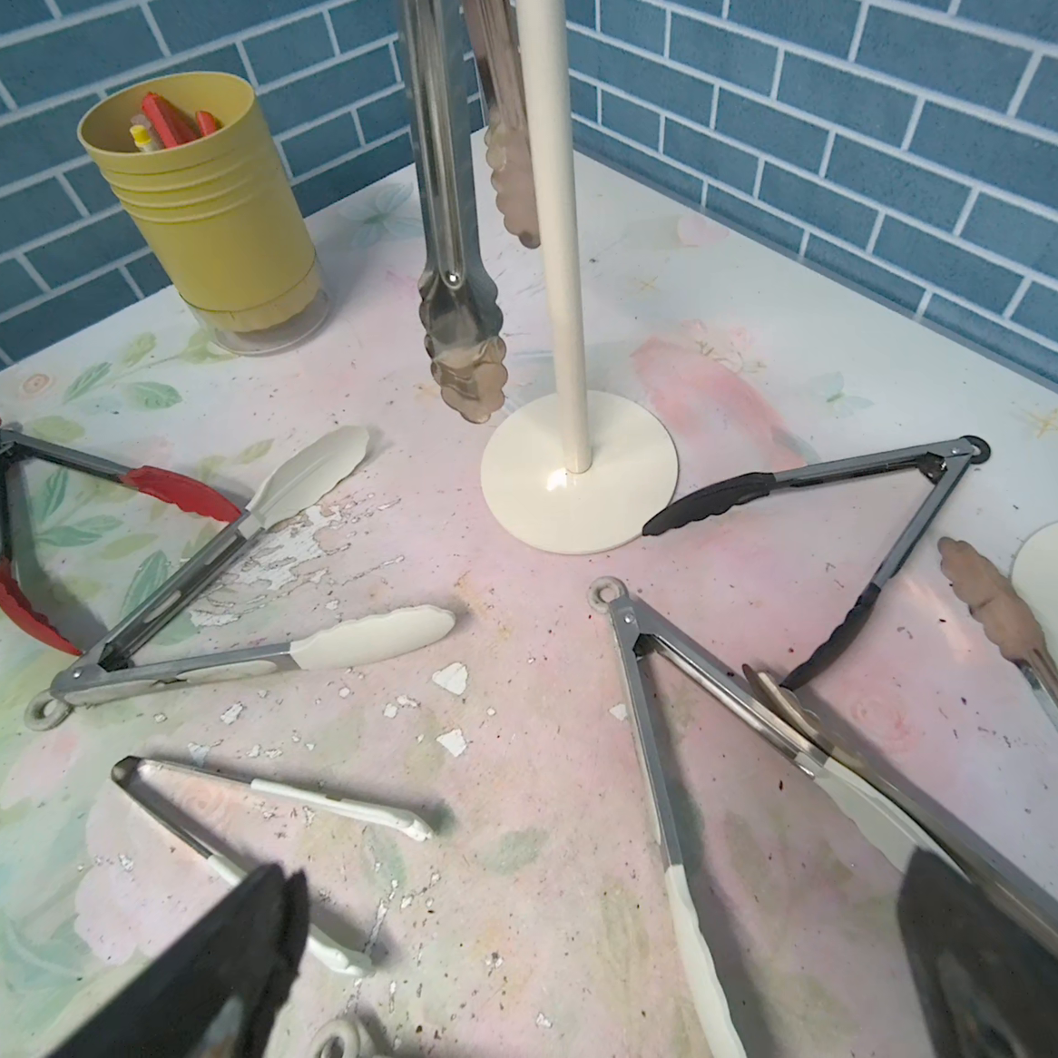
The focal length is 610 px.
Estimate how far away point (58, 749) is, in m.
0.349
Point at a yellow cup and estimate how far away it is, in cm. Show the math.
Location: (204, 193)
Edge pixels: (153, 252), (283, 167)
Size in pixels = sqrt((283 - 153)^2 + (252 - 167)^2) = 155 px
True size: about 11.0 cm
Depth = focal length * true size / size in pixels = 610 * 11.0 / 155 = 43.3 cm
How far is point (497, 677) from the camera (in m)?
0.364
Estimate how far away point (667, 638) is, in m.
0.366
